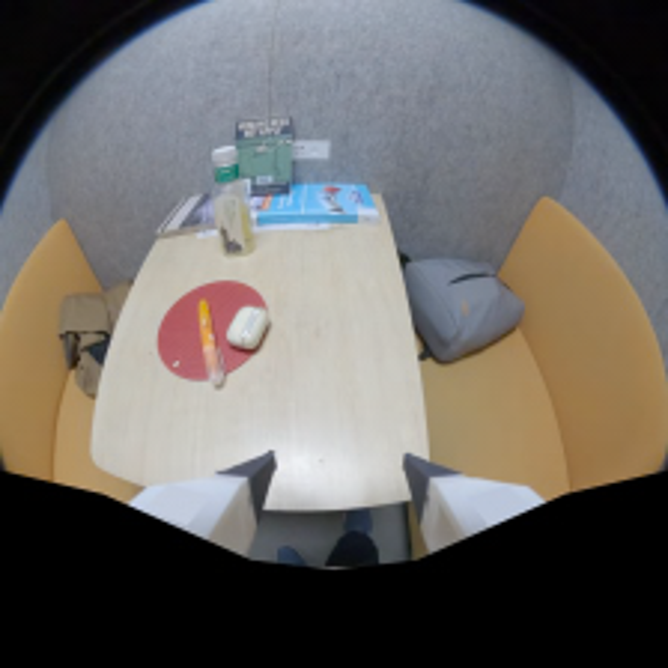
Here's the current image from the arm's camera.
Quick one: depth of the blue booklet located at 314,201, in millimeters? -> 534 mm
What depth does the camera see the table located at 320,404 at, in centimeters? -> 28.2 cm
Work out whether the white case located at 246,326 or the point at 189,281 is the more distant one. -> the point at 189,281
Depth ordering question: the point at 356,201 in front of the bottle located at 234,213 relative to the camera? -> no
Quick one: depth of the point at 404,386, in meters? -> 0.300 m
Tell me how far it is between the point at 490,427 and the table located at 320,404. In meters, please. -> 0.505 m
